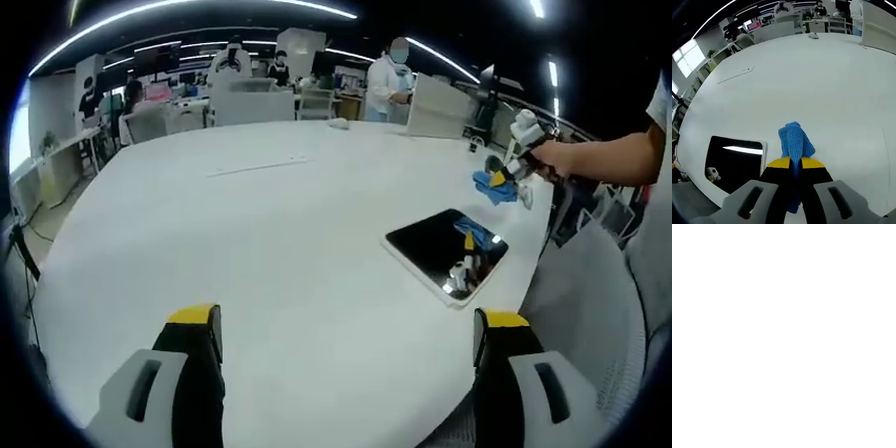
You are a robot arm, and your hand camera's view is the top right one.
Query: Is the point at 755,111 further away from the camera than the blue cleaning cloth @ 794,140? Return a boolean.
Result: true
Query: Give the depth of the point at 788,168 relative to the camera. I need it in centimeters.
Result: roughly 7.7cm
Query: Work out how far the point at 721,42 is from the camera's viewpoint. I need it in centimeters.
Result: roughly 326.1cm
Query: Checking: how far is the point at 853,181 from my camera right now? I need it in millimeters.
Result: roughly 115mm
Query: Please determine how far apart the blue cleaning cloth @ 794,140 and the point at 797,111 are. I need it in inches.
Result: roughly 5.5in
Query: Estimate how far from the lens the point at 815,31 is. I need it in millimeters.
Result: roughly 1799mm
